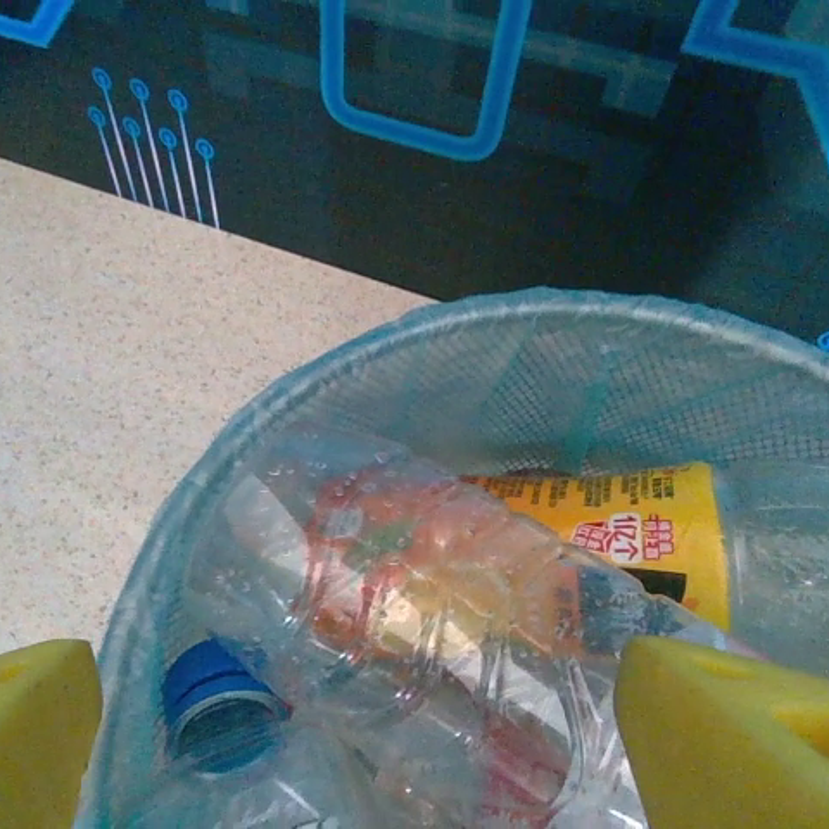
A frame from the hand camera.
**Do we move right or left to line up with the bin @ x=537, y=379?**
right

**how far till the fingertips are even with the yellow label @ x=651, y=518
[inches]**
~3in

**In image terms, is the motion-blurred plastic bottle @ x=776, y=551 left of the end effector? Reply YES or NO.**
NO

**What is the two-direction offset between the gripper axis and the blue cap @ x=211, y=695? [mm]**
35mm to the left, 61mm down

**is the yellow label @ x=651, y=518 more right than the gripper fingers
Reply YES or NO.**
YES

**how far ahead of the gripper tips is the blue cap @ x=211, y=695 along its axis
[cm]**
~5cm

